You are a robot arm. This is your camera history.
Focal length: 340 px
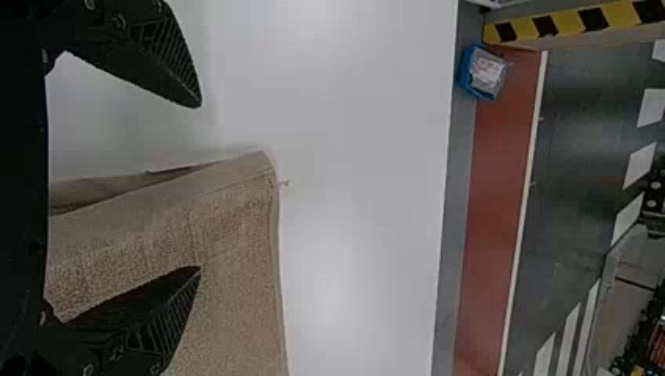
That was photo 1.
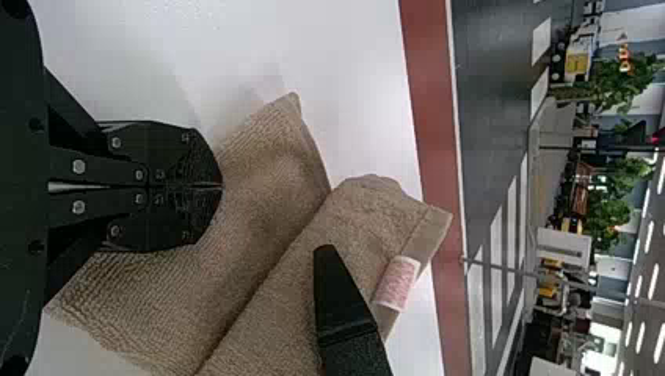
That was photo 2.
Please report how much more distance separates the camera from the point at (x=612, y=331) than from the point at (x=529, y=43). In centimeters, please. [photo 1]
466
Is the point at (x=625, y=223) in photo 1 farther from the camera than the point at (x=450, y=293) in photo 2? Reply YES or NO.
YES
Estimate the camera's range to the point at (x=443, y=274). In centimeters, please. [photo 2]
312
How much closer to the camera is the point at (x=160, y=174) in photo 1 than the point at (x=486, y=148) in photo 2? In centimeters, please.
365
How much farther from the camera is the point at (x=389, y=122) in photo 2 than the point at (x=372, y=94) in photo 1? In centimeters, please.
7
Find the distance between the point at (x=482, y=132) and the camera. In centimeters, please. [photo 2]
365
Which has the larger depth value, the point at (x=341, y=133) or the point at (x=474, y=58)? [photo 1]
point at (x=474, y=58)
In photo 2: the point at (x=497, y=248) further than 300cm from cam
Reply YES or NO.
YES
